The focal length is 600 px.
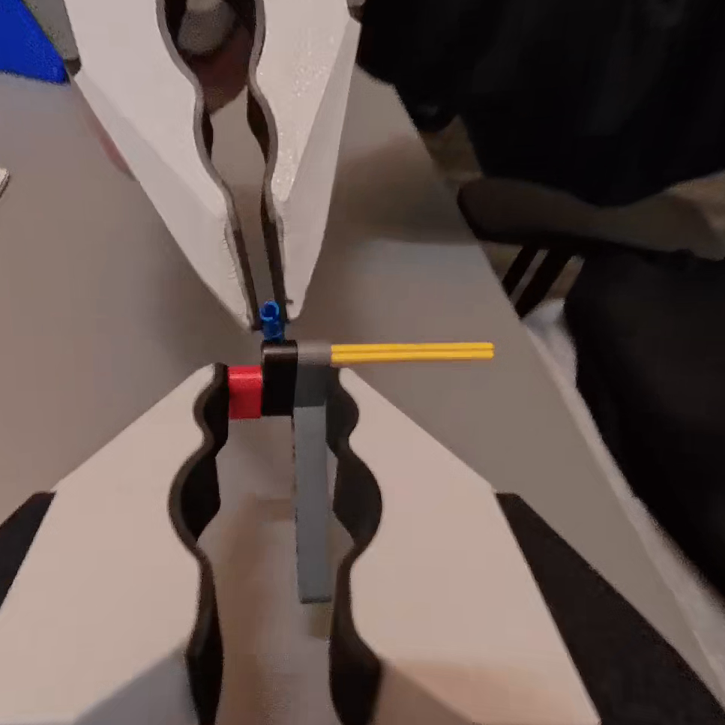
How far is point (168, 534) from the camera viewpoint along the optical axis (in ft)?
0.27

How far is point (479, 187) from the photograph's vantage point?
0.49 meters

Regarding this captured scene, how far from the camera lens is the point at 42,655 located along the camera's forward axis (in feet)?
0.20

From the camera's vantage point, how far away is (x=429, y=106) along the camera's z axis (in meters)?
0.32

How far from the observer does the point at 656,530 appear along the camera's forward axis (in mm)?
320

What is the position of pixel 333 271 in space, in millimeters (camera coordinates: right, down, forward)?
(-19, -45, 332)

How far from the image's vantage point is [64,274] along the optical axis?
271mm

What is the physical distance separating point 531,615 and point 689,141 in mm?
359

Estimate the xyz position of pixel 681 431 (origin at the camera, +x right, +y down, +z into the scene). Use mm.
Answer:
(147, 36, 307)

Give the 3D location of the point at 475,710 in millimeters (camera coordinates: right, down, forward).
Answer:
(12, 38, 63)

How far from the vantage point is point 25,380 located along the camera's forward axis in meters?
0.22

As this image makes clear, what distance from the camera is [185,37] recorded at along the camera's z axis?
18.4 cm

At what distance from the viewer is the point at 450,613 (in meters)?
0.07
